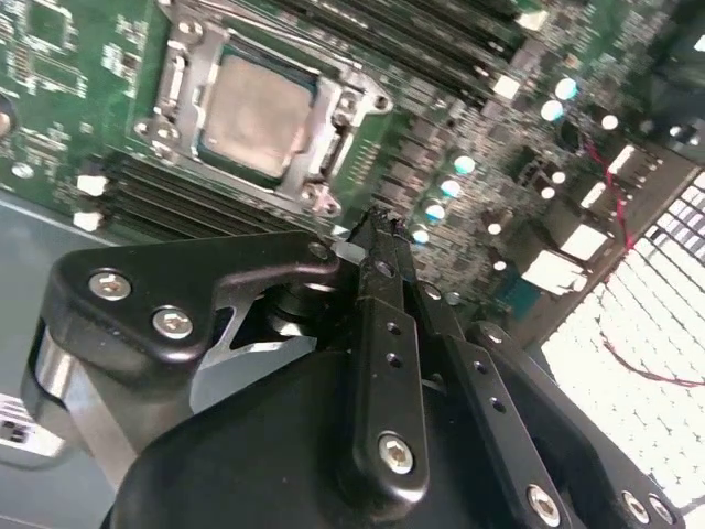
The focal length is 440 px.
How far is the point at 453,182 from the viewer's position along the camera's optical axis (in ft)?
0.651

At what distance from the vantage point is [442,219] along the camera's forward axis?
0.217m

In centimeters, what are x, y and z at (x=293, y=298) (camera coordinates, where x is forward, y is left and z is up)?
(10.7, 1.4, -0.9)

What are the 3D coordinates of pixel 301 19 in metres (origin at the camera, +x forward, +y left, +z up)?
(0.172, 0.019, 0.096)

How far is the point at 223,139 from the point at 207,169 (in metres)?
0.021

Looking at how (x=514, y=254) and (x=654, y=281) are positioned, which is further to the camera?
(x=514, y=254)

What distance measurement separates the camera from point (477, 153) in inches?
7.81

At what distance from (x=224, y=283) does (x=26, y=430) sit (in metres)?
0.114

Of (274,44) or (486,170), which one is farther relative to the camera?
(486,170)

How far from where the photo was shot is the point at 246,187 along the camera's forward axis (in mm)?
213

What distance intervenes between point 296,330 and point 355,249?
33mm

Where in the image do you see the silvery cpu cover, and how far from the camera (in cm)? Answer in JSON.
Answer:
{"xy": [337, 111], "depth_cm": 18.8}

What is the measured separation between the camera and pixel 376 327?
0.088 metres

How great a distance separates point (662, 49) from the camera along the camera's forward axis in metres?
0.173

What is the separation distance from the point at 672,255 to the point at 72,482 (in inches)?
8.70

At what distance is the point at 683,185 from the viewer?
16.5 cm

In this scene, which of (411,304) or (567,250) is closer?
(411,304)

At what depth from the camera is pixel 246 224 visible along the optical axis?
22.1 cm
